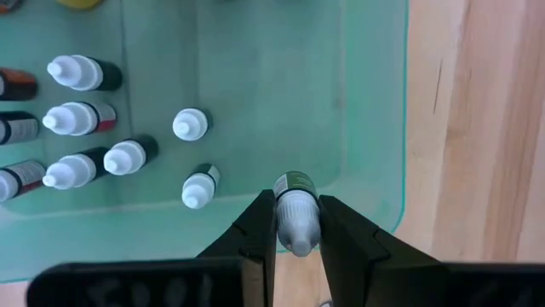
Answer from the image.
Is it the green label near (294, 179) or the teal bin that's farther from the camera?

The teal bin.

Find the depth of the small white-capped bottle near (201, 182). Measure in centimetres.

15.6 centimeters.

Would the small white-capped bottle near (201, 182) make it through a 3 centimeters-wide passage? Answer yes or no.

Yes.

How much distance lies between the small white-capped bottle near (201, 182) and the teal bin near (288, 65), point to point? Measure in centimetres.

9.4 centimeters.

